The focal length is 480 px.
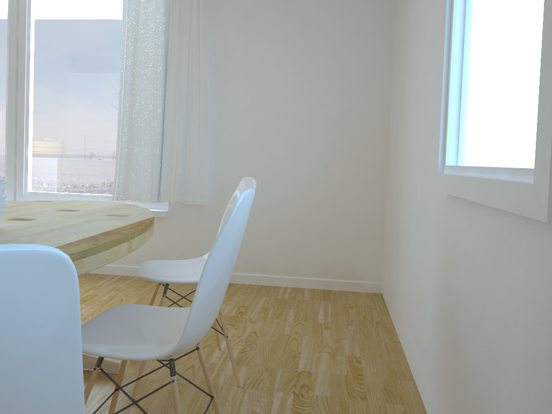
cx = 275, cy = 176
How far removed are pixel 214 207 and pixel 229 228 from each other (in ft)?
8.33

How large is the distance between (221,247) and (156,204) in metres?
2.76

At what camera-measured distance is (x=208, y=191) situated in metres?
3.77

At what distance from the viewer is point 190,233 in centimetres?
380

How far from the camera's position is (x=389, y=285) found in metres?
3.21

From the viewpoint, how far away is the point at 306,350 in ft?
8.15

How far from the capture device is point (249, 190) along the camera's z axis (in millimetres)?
1374

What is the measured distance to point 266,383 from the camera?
6.92ft

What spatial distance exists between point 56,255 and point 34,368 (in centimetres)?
13

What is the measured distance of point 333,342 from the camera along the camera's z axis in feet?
8.56

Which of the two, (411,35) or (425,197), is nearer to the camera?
(425,197)

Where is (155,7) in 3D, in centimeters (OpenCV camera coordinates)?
(-93, -131, 369)

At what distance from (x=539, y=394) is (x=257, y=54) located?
124 inches

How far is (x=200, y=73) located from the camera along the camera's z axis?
367cm

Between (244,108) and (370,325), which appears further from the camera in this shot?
(244,108)

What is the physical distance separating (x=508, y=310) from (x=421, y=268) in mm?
1055

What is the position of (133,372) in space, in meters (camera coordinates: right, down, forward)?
(-0.65, 0.89, 2.17)

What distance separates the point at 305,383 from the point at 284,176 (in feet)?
5.98

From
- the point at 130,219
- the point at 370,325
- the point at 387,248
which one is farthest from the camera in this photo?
the point at 387,248

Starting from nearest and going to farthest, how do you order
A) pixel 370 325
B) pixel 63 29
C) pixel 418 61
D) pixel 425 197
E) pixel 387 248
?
1. pixel 425 197
2. pixel 418 61
3. pixel 370 325
4. pixel 387 248
5. pixel 63 29

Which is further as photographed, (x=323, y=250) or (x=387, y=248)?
(x=323, y=250)

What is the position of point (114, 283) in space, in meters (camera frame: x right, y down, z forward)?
(-1.23, 0.81, 3.61)

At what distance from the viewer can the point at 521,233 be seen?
1048mm
